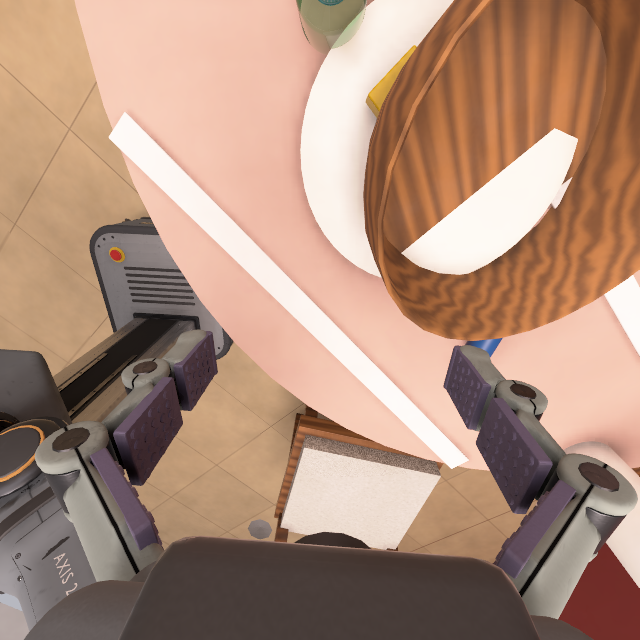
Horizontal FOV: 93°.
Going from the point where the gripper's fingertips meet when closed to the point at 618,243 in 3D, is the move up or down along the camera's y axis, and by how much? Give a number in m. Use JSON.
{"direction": "up", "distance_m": 0.093}

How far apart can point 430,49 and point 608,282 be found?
11.11 inches

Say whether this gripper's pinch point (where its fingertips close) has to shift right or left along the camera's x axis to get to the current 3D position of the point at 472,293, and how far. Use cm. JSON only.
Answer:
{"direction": "right", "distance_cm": 17.3}

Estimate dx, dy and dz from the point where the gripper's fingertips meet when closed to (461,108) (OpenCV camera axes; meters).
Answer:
(0.119, -0.203, 0.125)

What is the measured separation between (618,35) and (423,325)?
27.7 cm

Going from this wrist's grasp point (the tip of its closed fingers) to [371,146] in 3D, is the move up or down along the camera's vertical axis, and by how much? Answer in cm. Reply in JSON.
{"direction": "up", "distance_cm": 14.4}

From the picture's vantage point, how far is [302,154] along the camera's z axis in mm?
319

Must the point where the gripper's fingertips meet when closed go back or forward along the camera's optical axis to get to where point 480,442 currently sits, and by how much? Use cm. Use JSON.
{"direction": "back", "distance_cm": 3.2}

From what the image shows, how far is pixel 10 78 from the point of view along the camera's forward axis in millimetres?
950

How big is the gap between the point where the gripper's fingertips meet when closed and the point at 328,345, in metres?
0.297

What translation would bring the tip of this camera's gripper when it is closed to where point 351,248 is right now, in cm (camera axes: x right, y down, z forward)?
(3.2, -10.2, 21.7)

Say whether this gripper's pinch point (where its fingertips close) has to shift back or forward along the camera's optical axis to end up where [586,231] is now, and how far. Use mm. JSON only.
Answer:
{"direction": "forward", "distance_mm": 182}

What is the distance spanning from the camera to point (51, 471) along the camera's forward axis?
0.237 ft

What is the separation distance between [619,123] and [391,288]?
27.6cm

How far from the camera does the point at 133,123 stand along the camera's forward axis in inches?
12.83

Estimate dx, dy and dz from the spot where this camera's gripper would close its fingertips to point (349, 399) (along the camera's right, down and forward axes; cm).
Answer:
(4.2, 10.9, 34.2)

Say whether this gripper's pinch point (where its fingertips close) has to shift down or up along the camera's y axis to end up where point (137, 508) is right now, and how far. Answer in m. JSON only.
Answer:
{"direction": "down", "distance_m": 0.023}

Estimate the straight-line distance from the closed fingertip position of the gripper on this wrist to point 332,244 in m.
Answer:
0.245

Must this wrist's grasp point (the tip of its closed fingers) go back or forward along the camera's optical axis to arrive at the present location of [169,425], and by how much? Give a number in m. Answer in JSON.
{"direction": "back", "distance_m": 0.035}

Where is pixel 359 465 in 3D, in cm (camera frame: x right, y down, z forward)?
(11.5, 42.2, 87.4)
